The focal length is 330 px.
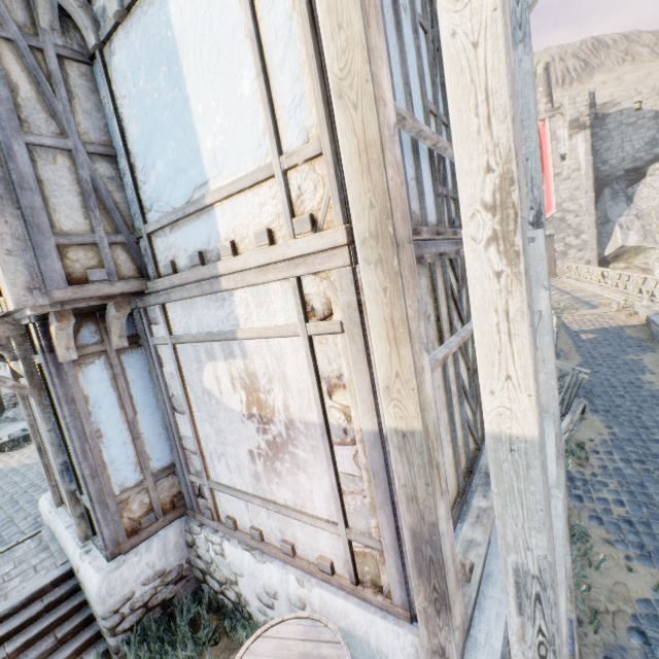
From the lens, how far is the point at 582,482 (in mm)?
7496

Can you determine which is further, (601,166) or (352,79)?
(601,166)

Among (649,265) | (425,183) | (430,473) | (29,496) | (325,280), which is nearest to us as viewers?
(430,473)

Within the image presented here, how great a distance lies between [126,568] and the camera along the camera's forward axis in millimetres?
3814

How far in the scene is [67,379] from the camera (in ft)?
11.9

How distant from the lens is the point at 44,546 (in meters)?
4.75

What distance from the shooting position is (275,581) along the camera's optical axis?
3350mm

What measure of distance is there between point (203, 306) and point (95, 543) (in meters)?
3.45

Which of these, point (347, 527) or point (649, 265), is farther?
point (649, 265)

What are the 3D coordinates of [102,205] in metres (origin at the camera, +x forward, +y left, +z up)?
(3.43, 2.36, 1.29)

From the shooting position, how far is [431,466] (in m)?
2.07

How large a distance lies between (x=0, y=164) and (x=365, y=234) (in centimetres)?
336

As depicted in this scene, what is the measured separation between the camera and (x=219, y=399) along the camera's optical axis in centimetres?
349

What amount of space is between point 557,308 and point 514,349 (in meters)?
18.8

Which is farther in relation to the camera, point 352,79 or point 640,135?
point 640,135

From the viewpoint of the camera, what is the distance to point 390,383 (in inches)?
80.9

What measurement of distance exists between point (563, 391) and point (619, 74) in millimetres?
93133

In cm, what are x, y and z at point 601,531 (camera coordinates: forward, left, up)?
(643, -531, -395)

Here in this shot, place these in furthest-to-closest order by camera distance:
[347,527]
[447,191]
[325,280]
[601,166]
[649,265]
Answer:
1. [601,166]
2. [649,265]
3. [447,191]
4. [347,527]
5. [325,280]

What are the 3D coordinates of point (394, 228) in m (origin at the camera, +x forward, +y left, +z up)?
(1.82, -0.36, 0.56)

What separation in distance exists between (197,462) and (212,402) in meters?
1.07

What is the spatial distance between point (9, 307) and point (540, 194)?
549 cm

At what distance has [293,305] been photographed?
262 cm
